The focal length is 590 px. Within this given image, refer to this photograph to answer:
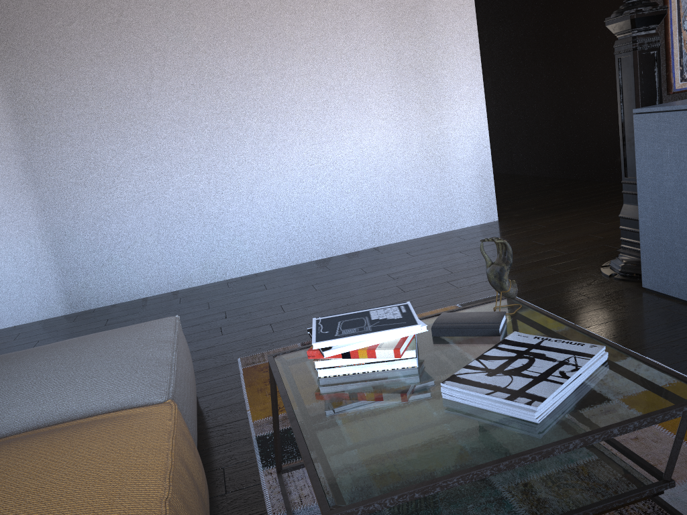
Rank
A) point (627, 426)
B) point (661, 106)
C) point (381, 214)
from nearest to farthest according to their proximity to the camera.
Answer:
point (627, 426), point (661, 106), point (381, 214)

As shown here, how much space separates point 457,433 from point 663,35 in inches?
200

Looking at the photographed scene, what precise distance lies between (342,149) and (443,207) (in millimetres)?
949

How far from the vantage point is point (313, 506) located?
1.62 m

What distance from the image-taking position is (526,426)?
3.59ft

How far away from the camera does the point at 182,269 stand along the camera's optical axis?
4.38 m

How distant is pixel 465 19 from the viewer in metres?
4.54

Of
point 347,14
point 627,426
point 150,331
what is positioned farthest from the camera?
point 347,14

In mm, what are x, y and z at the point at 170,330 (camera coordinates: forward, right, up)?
(2246, -655, -260)

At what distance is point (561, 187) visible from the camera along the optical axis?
19.6ft

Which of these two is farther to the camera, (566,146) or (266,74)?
(566,146)

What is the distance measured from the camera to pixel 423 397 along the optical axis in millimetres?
1270

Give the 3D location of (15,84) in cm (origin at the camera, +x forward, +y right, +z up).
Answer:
(390, -215, 116)

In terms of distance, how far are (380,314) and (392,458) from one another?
1.74ft

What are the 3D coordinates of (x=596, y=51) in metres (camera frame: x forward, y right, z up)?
(5.55, 2.36, 1.96)

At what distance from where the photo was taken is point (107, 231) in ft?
13.8

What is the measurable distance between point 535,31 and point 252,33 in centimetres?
362

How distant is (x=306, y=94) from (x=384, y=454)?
3.65 meters

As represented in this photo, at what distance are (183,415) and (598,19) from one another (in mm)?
5352

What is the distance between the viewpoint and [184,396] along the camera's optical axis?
6.08 feet

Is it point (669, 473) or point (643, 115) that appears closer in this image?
point (669, 473)

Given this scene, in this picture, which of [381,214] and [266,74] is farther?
[381,214]

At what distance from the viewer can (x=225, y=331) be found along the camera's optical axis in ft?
10.7
